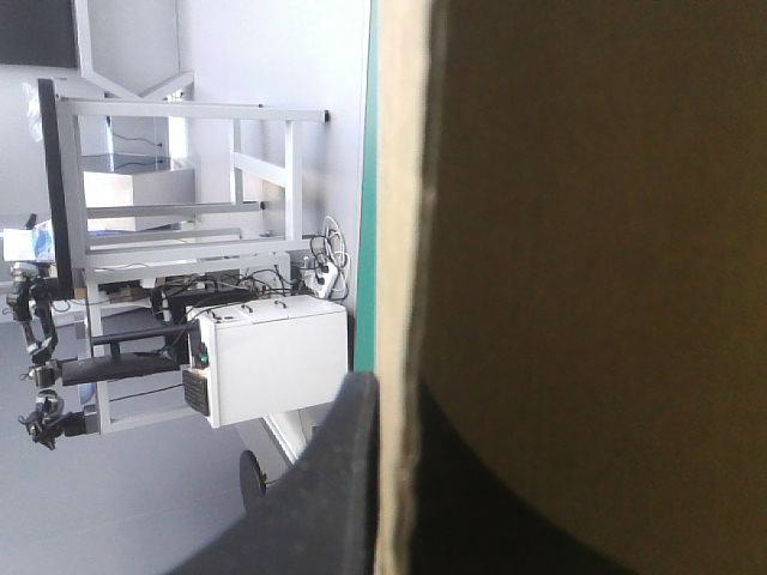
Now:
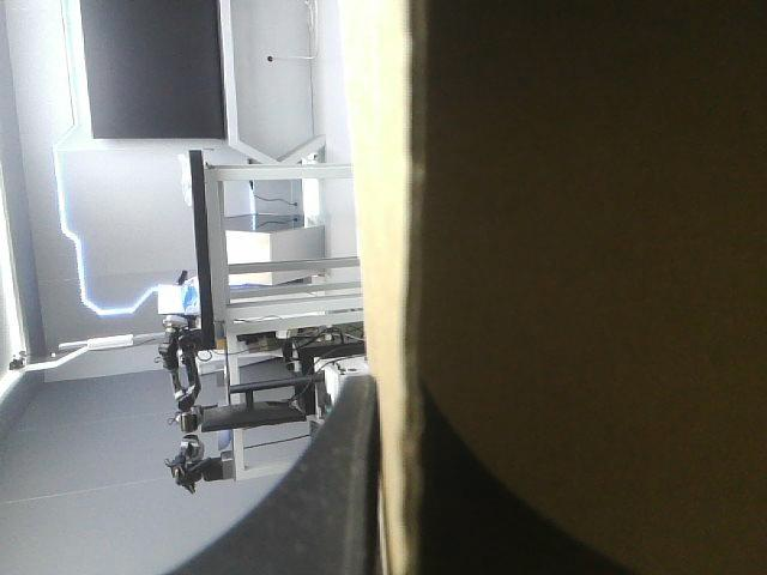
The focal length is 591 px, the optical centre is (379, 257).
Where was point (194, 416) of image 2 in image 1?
[51, 370]
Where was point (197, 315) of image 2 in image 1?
[51, 263]
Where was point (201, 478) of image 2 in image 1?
[62, 434]
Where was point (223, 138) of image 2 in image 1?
[74, 67]
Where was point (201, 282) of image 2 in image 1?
[56, 226]
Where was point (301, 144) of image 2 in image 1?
[166, 79]
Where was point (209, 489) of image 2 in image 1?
[70, 444]
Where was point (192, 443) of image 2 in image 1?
[49, 399]
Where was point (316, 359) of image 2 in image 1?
[189, 308]
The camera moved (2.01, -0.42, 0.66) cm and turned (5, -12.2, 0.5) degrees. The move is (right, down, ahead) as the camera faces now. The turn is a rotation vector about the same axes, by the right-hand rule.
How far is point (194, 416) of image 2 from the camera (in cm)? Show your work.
In image 1: (51, 370)
Lens distortion: small
Without the rotation = (51, 370) rotated by (-5, 12.2, -0.5) degrees = (197, 414)
Disparity in x = 197 - 194 = 3 px, too small to triangulate
Estimated depth: about 279.1 cm
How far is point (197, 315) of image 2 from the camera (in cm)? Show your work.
In image 1: (51, 263)
Lens distortion: small
Without the rotation = (51, 263) rotated by (-5, 12.2, -0.5) degrees = (199, 314)
Disparity in x = 199 - 197 = 2 px, too small to triangulate
Estimated depth: about 264.8 cm
